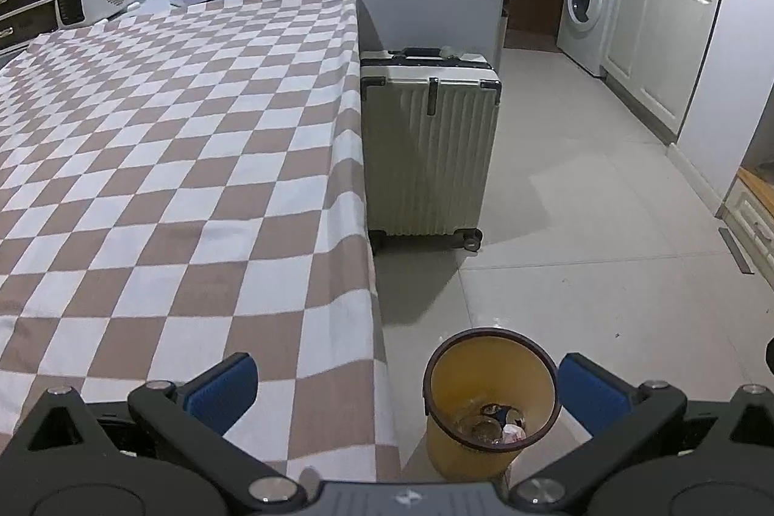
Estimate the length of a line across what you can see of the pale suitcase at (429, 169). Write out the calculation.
Actual span ≈ 53.8 cm
Edges: (428, 237), (432, 47)
Span in pixels = √((432 − 428)² + (237 − 47)²) = 190 px
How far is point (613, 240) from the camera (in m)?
1.457
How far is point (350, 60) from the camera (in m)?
0.466
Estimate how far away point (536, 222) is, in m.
1.502
